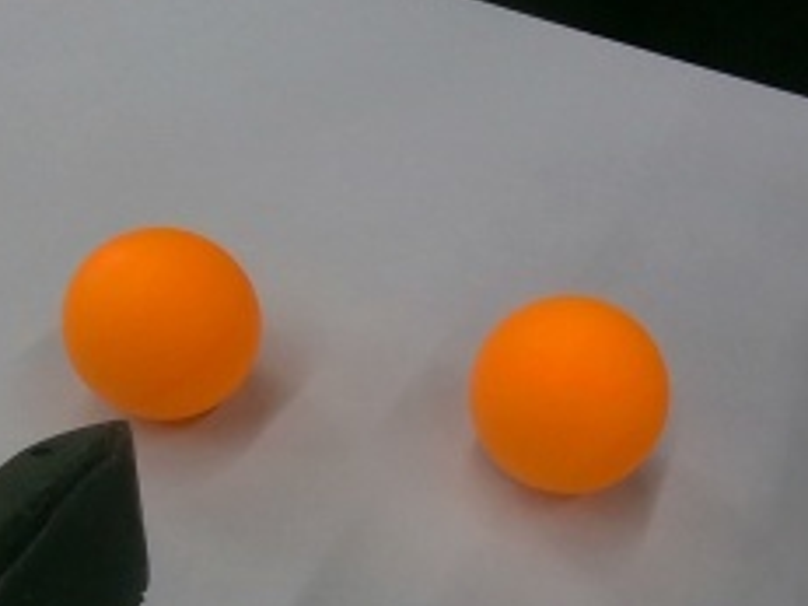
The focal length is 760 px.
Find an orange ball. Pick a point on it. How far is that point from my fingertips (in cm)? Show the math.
Where the fingertips would meet: pixel (477, 453), depth ≈ 11.4 cm
Orange ball: pixel (162, 324), depth ≈ 14.4 cm
Ahead = object depth - fingertip depth = 14.4 - 11.4 = 3.0 cm
Right of the fingertips ≈ -5.7 cm
Down from the fingertips ≈ -2.3 cm
Total distance = √(ahead² + right² + down²) = √(3.0² + (-5.7)² + (-2.3)²) = 6.8 cm
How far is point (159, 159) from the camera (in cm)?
23.9
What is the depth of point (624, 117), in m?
0.295
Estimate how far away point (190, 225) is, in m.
0.217
